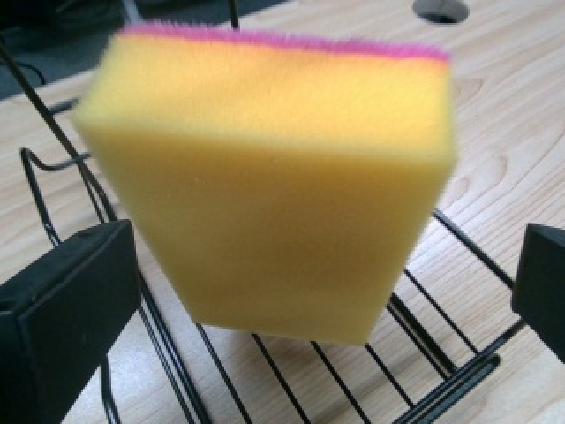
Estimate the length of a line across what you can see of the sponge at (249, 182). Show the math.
Actual span ~ 6.6 cm
Edges: (101, 168), (437, 201)
Span in pixels = sqrt((437 - 101)**2 + (201 - 168)**2) = 338 px
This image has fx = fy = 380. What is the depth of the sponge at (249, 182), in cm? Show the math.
Distance = focal length * actual span / span in pixels = 380 * 6.6 / 338 = 7.4 cm
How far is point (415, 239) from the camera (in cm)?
8.3
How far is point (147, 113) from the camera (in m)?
0.07
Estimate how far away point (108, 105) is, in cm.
6.9
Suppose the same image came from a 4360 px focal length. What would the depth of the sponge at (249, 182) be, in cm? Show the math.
Distance = focal length * actual span / span in pixels = 4360 * 6.6 / 338 = 85.1 cm
